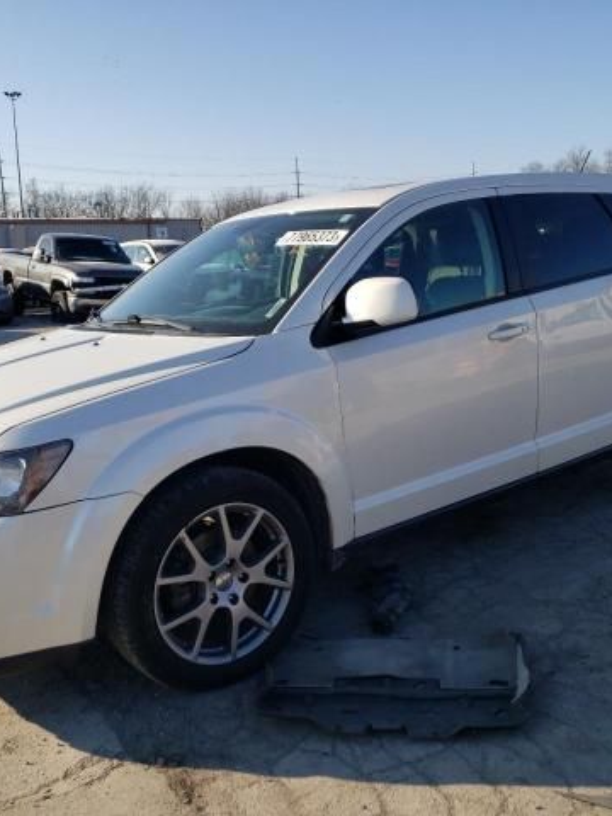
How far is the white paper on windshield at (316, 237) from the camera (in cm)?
381.4
